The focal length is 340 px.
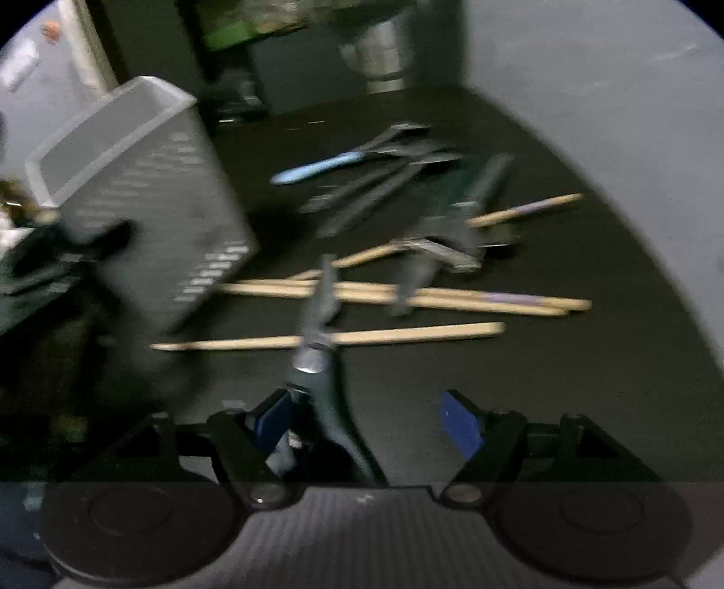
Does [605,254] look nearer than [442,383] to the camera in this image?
No

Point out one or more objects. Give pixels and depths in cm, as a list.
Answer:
- blue-handled spoon (317, 167): 33.2 cm
- holder (149, 190): 17.6 cm
- dark counter (588, 385): 15.7 cm

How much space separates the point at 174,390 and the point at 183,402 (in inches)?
0.58

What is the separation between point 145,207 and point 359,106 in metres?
0.416

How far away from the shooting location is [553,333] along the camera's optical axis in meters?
0.182

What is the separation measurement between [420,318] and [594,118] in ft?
0.853

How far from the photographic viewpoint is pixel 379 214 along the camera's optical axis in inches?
10.85

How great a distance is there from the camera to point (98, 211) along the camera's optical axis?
0.498 ft

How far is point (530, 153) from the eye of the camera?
30.9 cm

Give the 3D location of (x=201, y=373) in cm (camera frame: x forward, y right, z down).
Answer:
(21.0, -11.5, 4.0)

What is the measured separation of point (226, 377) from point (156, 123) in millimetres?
176

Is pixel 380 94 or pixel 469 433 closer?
pixel 469 433

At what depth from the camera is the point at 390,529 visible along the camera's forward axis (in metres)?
0.045

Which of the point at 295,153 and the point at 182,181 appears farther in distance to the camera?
the point at 295,153

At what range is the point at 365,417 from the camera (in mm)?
174

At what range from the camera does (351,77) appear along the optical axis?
3.107ft

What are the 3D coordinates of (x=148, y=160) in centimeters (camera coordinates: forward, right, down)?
(16.5, -14.1, -9.9)

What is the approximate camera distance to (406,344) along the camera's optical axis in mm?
197
